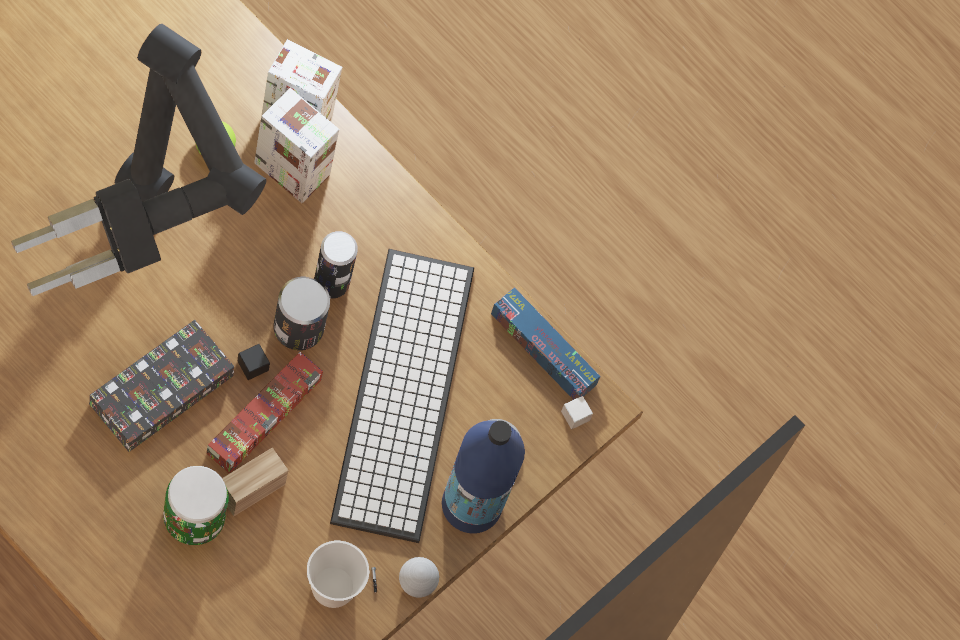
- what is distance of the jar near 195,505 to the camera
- About 4.46 meters.
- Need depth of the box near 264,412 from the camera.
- About 4.60 meters.
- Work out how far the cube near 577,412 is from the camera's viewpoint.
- About 4.67 meters.
